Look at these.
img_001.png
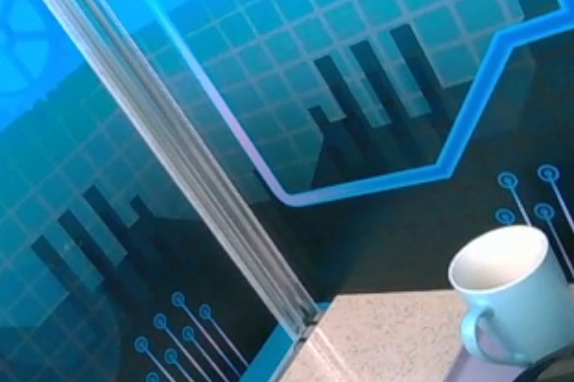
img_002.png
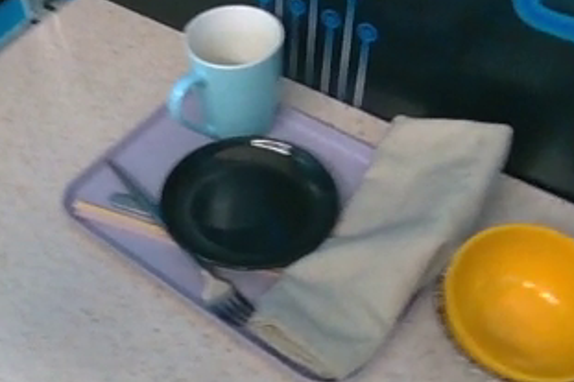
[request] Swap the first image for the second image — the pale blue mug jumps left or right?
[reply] left
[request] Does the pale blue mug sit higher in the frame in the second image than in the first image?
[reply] yes
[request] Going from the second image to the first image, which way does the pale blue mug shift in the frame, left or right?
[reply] right
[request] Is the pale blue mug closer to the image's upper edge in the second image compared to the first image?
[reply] yes
